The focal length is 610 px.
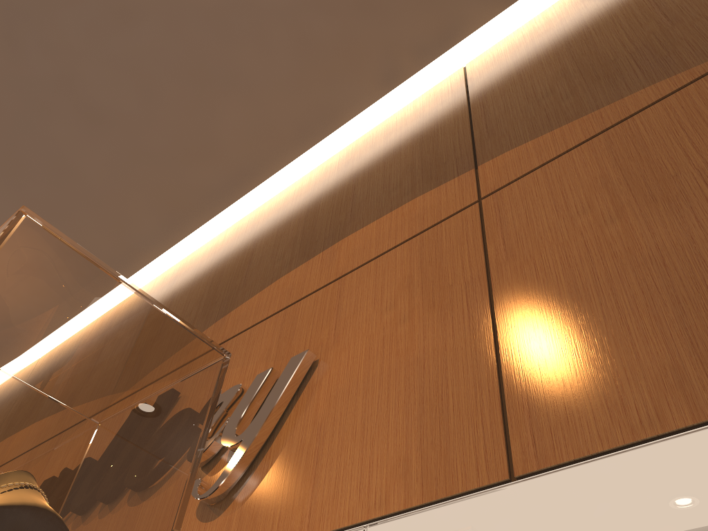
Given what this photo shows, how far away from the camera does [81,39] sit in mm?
2078

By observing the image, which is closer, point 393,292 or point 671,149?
point 671,149

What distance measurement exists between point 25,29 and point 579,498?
218cm

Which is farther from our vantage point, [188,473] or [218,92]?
[218,92]

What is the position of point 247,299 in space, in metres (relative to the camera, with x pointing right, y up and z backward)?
(-0.36, -0.12, -2.07)

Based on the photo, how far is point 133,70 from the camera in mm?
2143

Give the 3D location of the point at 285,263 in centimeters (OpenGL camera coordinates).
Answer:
(-23, 1, -205)

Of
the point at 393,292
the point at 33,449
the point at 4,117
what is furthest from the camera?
the point at 4,117

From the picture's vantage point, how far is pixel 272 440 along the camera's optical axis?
58.4 inches

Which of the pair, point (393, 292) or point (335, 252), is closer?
point (393, 292)

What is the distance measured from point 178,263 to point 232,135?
794mm

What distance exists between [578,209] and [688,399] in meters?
0.50

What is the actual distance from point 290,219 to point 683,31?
1355 mm

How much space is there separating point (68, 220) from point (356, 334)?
171cm

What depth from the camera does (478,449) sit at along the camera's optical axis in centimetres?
106

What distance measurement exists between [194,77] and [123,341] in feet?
4.86

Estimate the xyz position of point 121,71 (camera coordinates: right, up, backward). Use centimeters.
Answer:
(-82, 68, -215)

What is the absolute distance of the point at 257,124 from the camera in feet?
7.37

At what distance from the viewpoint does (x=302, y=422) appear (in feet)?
4.74

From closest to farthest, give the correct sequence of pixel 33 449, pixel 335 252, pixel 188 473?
pixel 33 449 → pixel 188 473 → pixel 335 252

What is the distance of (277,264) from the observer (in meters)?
2.09

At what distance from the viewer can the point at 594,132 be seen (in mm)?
1390

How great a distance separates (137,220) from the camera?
2.61 meters
